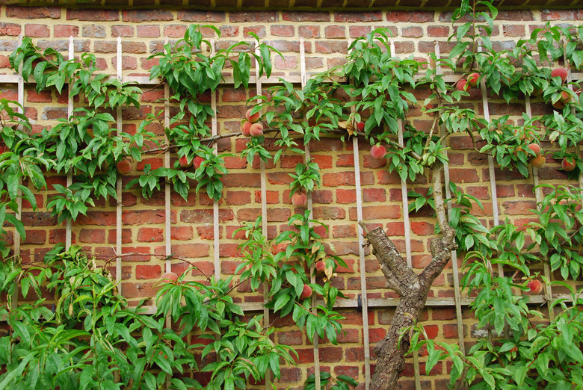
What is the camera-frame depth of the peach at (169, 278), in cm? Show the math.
Opposite edges: (159, 278), (178, 276)
Physical size parallel to the image plane ~ 7.2 cm
Apparent size = sqrt((178 - 159)**2 + (278 - 276)**2) = 19 px
Focal length ~ 700 px
Distance from the camera = focal length * physical size / apparent size = 700 * 7.2 / 19 = 265.3 cm
